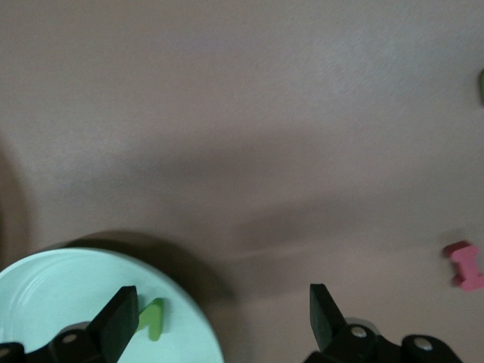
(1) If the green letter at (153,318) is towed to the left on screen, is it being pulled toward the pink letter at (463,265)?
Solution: No.
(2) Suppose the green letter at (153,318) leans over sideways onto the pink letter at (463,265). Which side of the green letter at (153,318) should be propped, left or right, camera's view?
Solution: Right.
